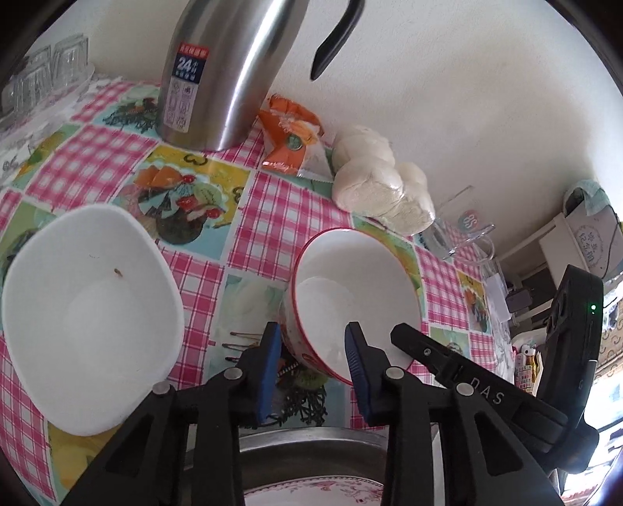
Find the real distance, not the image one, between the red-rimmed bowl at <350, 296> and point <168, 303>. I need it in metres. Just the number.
0.153
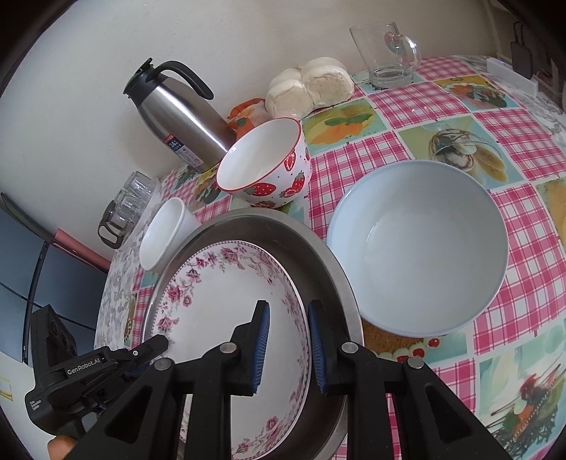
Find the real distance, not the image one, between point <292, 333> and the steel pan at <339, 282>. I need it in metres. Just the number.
0.053
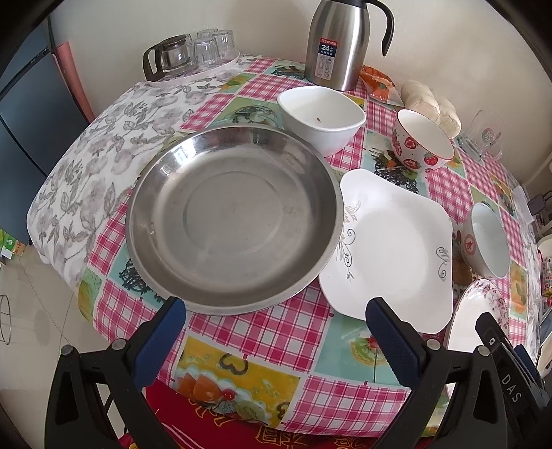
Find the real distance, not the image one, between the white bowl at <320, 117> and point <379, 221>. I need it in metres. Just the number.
0.195
